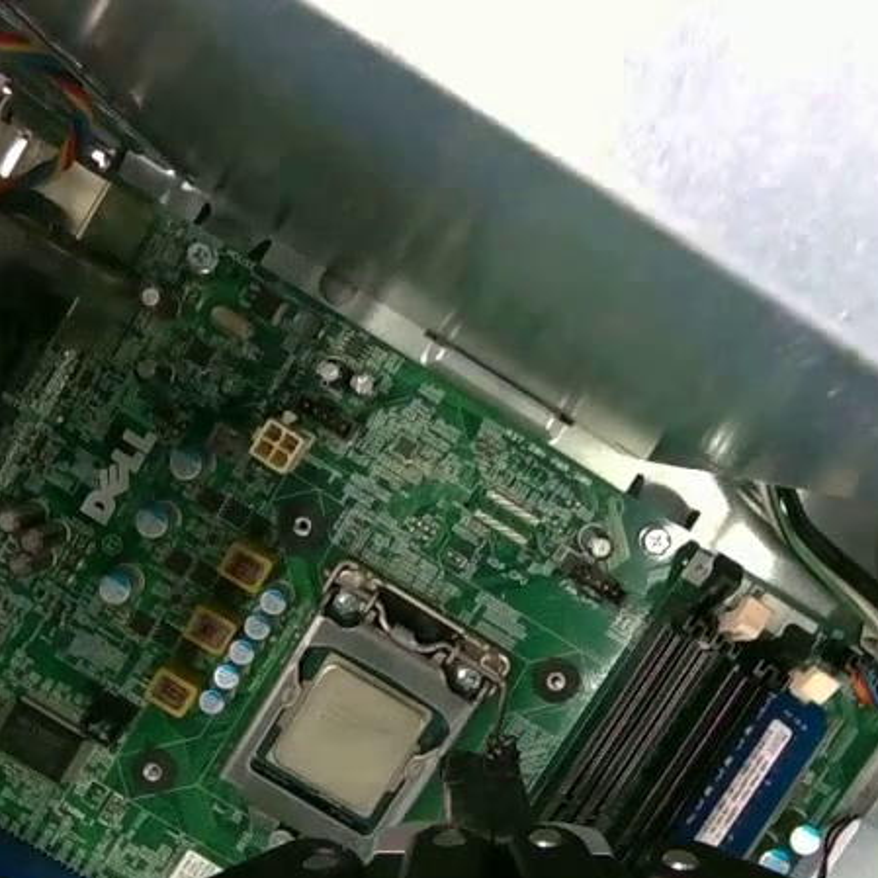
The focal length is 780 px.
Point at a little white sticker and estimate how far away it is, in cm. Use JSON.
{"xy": [763, 757], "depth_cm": 17.9}
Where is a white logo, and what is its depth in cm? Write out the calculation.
Pixel: (116, 478)
Edge pixels: (92, 516), (140, 436)
Apparent size = √((140 - 92)² + (516 - 436)²) = 93 px
Actual size ≈ 2.4 cm
Distance = focal length × actual size / apparent size = 780 × 2.4 / 93 = 20.1 cm
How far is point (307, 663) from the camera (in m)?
0.194
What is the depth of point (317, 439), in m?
0.194
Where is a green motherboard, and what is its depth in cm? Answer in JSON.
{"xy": [182, 478], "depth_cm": 18.8}
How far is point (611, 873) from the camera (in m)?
0.094
